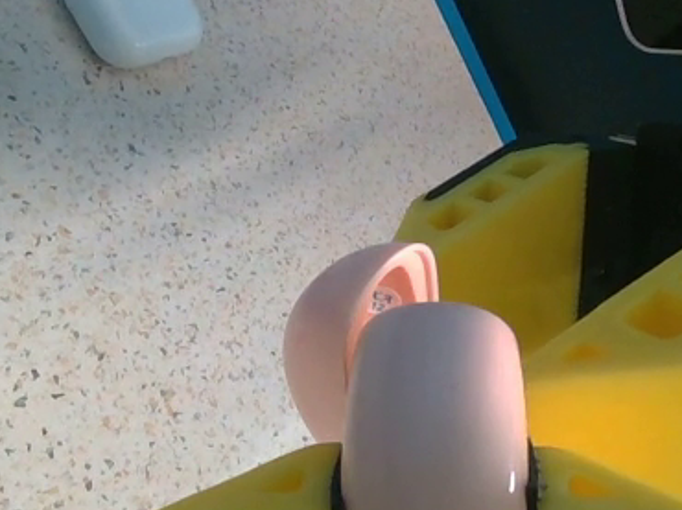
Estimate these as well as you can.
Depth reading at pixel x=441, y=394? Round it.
7 centimetres
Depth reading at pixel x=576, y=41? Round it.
63 centimetres
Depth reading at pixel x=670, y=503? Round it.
7 centimetres
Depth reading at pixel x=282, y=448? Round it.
31 centimetres
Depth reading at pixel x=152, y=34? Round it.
30 centimetres
